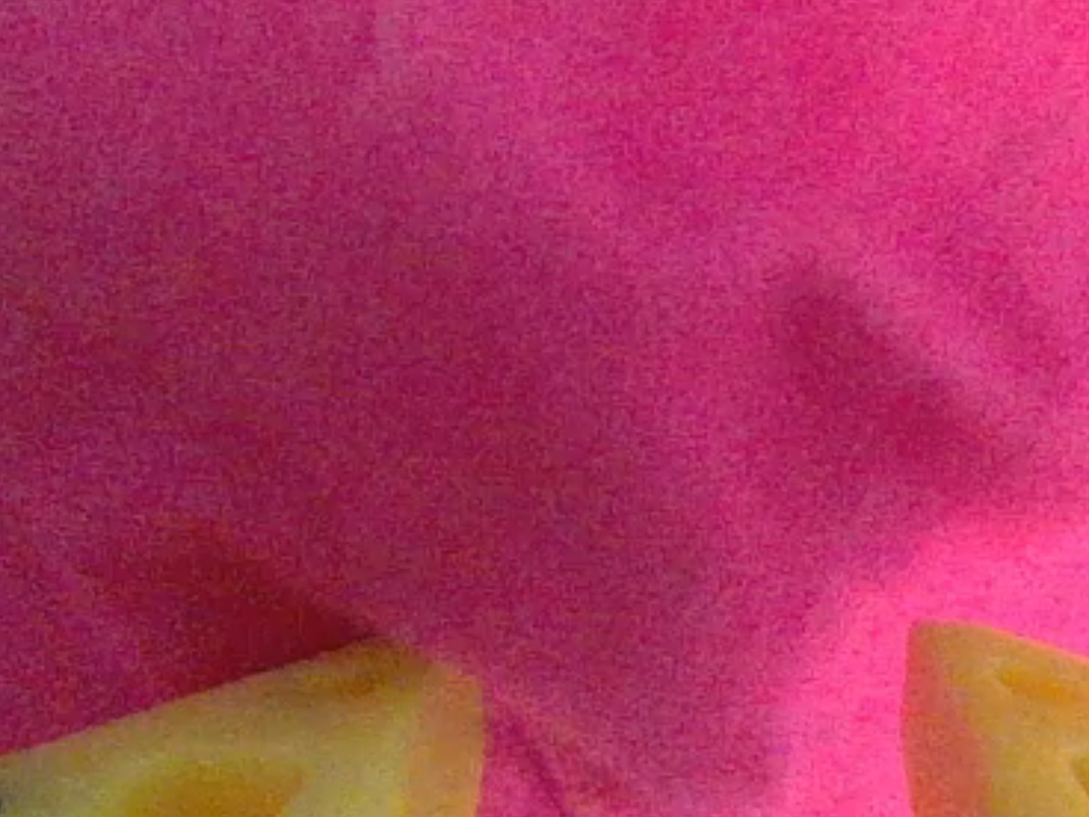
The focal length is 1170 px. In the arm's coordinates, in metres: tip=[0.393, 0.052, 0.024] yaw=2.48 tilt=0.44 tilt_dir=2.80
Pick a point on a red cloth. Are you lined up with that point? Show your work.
Red cloth: pixel (631, 128)
Going straight down, the gripper lands at: (690, 687)
Gap right in the image ≈ -0.001 m
Gap up in the image ≈ 0.044 m
Image right, in the arm's axes = (cos(yaw), sin(yaw)) = (cos(2.48), sin(2.48)) = (-0.789, 0.614)
Image up, in the arm's axes = (-sin(yaw), cos(yaw)) = (-0.614, -0.789)
Move = gap right · image right + gap up · image up = -0.001 · (-0.789, 0.614) + 0.044 · (-0.614, -0.789) = (-0.026, -0.035) m
Goal = tip + move = (0.393, 0.052) + (-0.026, -0.035) = (0.367, 0.017) m
Distance to move = √((-0.026)² + (-0.035)²) = 0.044 m
Lined up (within 0.02 m)? 0.044 ≥ 0.02, so no
